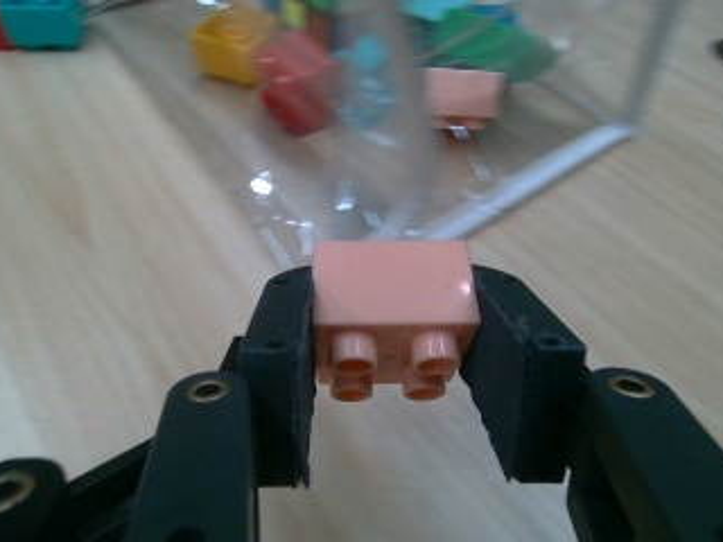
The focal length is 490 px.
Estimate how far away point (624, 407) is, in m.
0.06
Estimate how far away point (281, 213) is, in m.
0.20
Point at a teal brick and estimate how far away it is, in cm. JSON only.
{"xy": [35, 28], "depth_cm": 24.2}
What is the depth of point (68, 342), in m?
0.16
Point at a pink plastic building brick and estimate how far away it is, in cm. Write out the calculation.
Location: (394, 292)
Edge pixels: (315, 321), (477, 321)
Size in pixels = 477 - 315 = 162 px
True size: about 2.6 cm
Distance = focal length * true size / size in pixels = 490 * 2.6 / 162 = 7.9 cm
